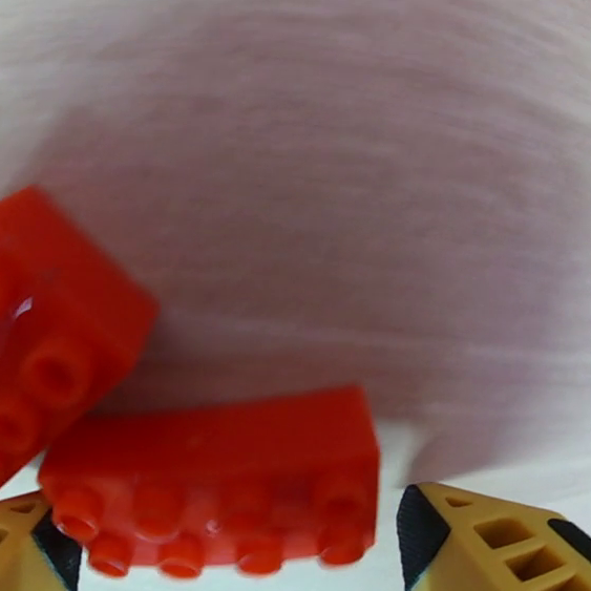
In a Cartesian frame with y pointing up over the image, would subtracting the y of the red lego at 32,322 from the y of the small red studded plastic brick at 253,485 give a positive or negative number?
negative
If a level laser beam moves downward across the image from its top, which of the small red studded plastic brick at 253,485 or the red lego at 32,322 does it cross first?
the red lego
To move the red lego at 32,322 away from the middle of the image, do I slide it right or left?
left
